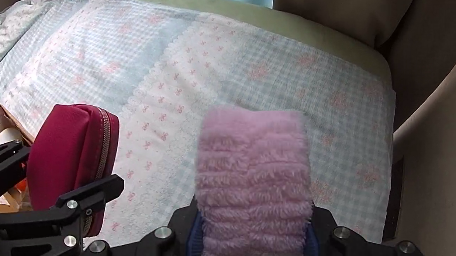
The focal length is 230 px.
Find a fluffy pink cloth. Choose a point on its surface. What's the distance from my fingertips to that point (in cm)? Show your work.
Where the fingertips would meet: at (252, 195), depth ≈ 12.9 cm
Fluffy pink cloth: at (252, 160), depth ≈ 8.8 cm
Forward = object depth − fingertip depth = 8.8 − 12.9 = -4.1 cm
Right of the fingertips ≈ 0.0 cm
Down from the fingertips ≈ -2.6 cm
Distance = √(forward² + right² + down²) = √((-4.1)² + 0.0² + (-2.6)²) = 4.9 cm
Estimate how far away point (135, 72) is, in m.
0.46
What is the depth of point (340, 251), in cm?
6.8
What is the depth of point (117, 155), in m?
0.36
